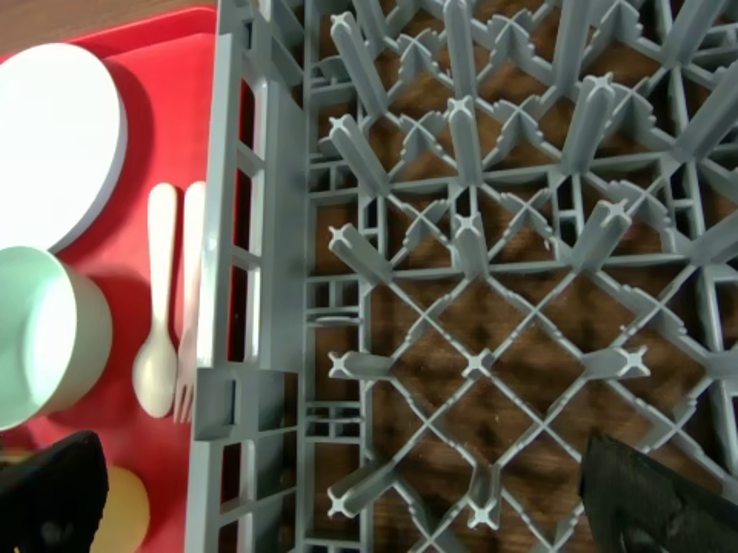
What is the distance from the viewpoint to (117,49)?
385mm

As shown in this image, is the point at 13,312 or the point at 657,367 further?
the point at 13,312

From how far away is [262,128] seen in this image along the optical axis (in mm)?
264

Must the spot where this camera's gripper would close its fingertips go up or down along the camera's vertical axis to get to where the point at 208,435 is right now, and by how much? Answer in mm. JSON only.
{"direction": "down", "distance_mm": 31}

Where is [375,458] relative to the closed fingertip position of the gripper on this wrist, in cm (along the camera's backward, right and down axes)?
(-16.9, 0.9, 6.1)

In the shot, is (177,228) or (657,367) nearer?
(657,367)

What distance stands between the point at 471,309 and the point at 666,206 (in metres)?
0.11

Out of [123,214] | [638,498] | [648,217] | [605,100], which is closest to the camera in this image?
[638,498]

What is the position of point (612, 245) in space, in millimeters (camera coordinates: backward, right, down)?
(-207, 99, -13)

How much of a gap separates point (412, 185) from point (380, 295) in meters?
0.07

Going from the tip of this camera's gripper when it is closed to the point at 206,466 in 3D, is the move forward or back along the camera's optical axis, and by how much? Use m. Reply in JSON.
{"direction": "forward", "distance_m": 0.101}

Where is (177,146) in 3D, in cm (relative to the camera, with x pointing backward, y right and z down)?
(-35.3, -13.9, -9.4)

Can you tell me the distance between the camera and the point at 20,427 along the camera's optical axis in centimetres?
34.2

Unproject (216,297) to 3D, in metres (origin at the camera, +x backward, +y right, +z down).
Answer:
(-0.211, -0.066, 0.009)

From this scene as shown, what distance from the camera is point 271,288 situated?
255 millimetres

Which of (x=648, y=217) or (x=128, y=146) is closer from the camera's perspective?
(x=648, y=217)

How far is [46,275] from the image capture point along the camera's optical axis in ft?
1.09

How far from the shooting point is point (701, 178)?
25.5cm

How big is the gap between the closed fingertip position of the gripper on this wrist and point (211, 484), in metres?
0.13

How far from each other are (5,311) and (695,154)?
0.43 meters

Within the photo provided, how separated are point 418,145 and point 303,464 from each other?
19.0cm

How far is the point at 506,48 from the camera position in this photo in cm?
28.4

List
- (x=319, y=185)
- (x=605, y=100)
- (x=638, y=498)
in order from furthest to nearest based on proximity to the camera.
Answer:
(x=319, y=185)
(x=605, y=100)
(x=638, y=498)

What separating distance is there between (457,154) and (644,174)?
0.334 ft

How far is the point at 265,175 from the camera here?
0.26m

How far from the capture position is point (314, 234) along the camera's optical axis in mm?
304

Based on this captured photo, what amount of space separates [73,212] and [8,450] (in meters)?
0.18
